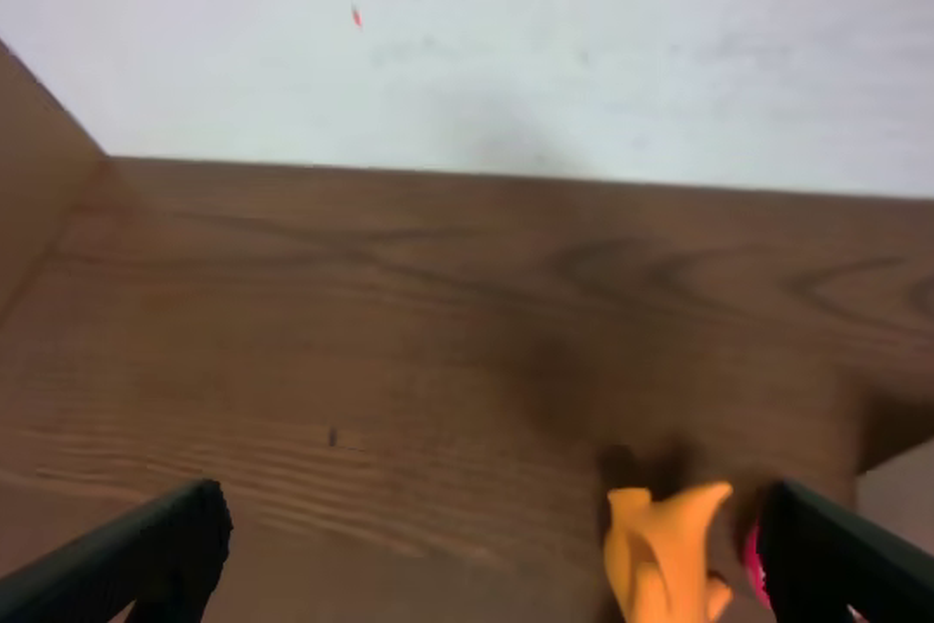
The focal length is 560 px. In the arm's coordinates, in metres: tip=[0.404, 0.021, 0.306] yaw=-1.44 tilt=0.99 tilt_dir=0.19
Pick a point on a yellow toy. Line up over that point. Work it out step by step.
Yellow toy: at (666, 545)
Spot straight below the gripper: (521, 609)
Error right in the image ~ 0.085 m
Error up in the image ~ 0.029 m
Image right, in the arm's axes = (cos(yaw), sin(yaw)) = (cos(-1.44), sin(-1.44)) = (0.130, -0.991)
Image up, in the arm's axes = (-sin(yaw), cos(yaw)) = (0.991, 0.130)
Move = error right * image right + error up * image up = 0.085 * (0.130, -0.991) + 0.029 * (0.991, 0.130) = (0.040, -0.080) m
Target = tip + move = (0.404, 0.021) + (0.040, -0.080) = (0.444, -0.059) m
Length of the move = sqrt(0.040**2 + (-0.080)**2) = 0.089 m
Already lined up (within 0.02 m)? 0.089 >= 0.02, so no
